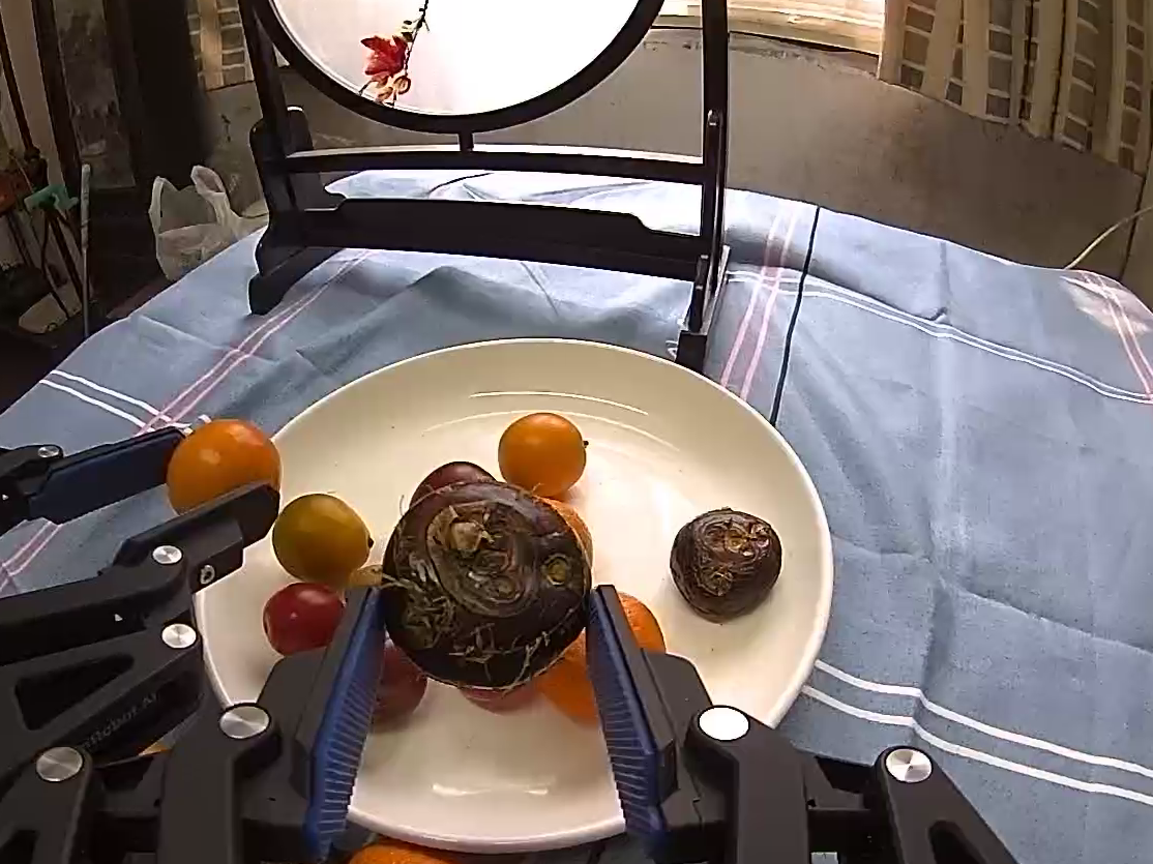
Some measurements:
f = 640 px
[request] Making a collage where they overlap and the real depth order is kept, which of the red fruit seen at (405, 702) or the dark brown wrinkled fruit seen at (484, 570) goes behind?
A) the red fruit B) the dark brown wrinkled fruit
[reply] A) the red fruit
[request] If an ultrasonic sensor beside the lens pinged both, which echo would return first: the red fruit seen at (405, 702) or the dark brown wrinkled fruit seen at (484, 570)?
A) the red fruit B) the dark brown wrinkled fruit
[reply] B) the dark brown wrinkled fruit
